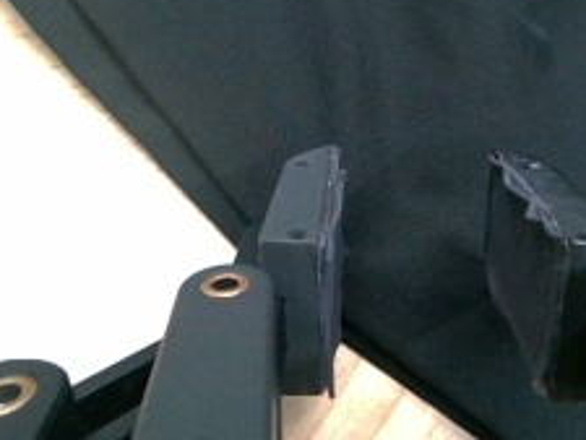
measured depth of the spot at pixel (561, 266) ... 71 millimeters
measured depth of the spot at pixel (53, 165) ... 129 millimeters
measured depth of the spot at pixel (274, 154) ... 124 millimeters
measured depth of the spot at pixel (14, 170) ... 127 millimeters
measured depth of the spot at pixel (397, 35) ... 147 millimeters
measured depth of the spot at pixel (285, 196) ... 88 millimeters
